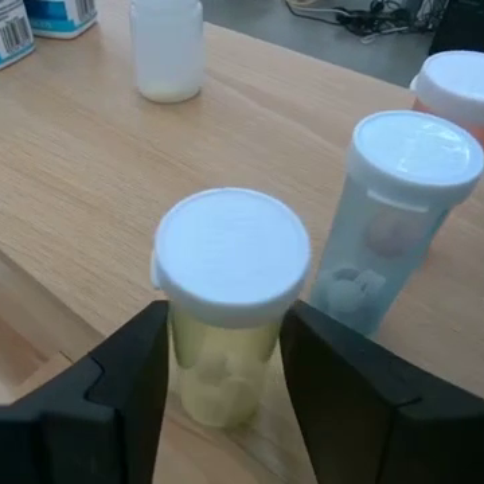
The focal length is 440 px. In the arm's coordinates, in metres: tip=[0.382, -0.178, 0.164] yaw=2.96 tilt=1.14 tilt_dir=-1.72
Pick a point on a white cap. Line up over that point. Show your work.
White cap: pixel (233, 253)
Going straight down, the gripper lands at: (227, 320)
Error right in the image ≈ 0.000 m
Error up in the image ≈ -0.004 m
Image right, in the arm's axes = (cos(yaw), sin(yaw)) = (cos(2.96), sin(2.96)) = (-0.984, 0.181)
Image up, in the arm's axes = (-sin(yaw), cos(yaw)) = (-0.181, -0.984)
Move = error right × image right + error up × image up = 0.000 × (-0.984, 0.181) + (-0.004) × (-0.181, -0.984) = (0.001, 0.004) m
New position = tip + move = (0.382, -0.178) + (0.001, 0.004) = (0.383, -0.174) m
Length of the move = √(0.001² + 0.004²) = 0.004 m
Lined up before moving (within 0.02 m)? 0.004 < 0.02, so yes
